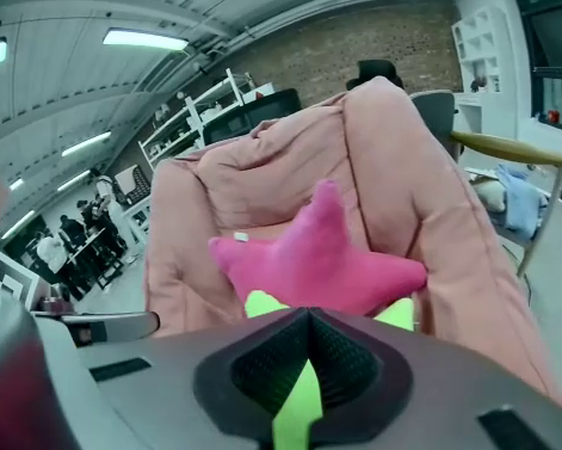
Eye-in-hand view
> Please tell me whether the point at (171,119) or the pink star at (319,256) is farther from the camera.
point at (171,119)
> is the point at (433,272) behind the point at (218,68) depth-wise
(Y/N)
N
> Which object has the greater depth, the point at (242,187) or the point at (272,283)?
point at (242,187)
> How far does the pink star at (319,256) sit from the point at (272,283)? (Unit: cm)
7.9
> Compute the depth of the point at (171,196) in camera coordinates. (Unit: cm)
40.6
> distance camera the point at (271,61)
(Unit: cm)
247.6
> If you stretched a string from the point at (171,119) straight to the point at (271,61), how long would it be? (Unit: cm)
214.1
